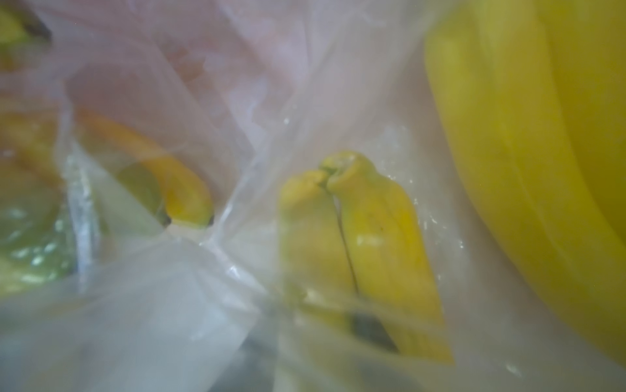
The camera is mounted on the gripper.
When you look at this photo, can you tell me which of the two, point [238, 52] or point [227, 353], is positioned farther away from the camera that took it?

Point [238, 52]

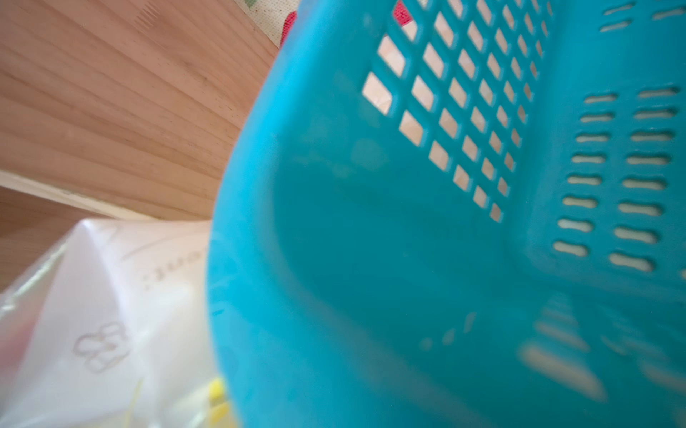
When you look at this photo, can you tell me which of the two, point [192, 16] or point [129, 17], is positioned farther away from the camera that took it?

Point [192, 16]

